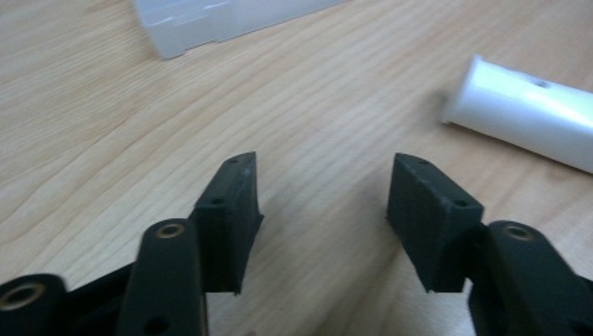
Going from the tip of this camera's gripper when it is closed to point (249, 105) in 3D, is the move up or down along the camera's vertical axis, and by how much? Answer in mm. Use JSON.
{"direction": "up", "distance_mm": 34}

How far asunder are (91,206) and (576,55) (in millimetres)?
222

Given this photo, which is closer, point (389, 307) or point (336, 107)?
point (389, 307)

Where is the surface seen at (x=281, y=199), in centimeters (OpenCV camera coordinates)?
(-0.5, 1.2, 11.3)

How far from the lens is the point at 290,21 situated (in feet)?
0.53

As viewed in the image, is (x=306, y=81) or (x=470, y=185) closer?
(x=470, y=185)

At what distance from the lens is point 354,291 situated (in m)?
0.10

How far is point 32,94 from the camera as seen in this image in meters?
0.14

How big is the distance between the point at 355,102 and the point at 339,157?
2.9 centimetres

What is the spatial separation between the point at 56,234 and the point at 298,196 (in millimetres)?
91

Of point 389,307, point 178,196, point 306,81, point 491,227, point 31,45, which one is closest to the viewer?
point 491,227

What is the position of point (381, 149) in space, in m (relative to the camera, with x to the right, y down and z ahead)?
(0.035, -0.007, 0.122)

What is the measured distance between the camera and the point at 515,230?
0.07 m

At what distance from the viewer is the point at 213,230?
0.228 feet

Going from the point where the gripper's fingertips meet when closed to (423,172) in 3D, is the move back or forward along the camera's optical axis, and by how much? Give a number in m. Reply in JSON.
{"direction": "back", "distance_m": 0.032}

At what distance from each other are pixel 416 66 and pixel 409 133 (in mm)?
39

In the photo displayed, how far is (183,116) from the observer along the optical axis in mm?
134

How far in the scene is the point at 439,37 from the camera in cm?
15.1

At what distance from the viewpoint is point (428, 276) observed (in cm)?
7.4

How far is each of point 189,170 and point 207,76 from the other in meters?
0.05

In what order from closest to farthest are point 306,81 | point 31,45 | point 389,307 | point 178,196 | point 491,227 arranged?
1. point 491,227
2. point 389,307
3. point 178,196
4. point 306,81
5. point 31,45

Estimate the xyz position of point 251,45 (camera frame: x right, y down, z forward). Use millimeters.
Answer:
(-22, -62, 154)

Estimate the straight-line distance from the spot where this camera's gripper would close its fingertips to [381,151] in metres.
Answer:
0.03

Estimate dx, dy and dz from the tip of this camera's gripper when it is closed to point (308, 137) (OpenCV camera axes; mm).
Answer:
(-5, -19, 13)

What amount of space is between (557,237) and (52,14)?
0.870 ft

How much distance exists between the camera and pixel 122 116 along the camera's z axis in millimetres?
136

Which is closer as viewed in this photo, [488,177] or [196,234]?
[196,234]
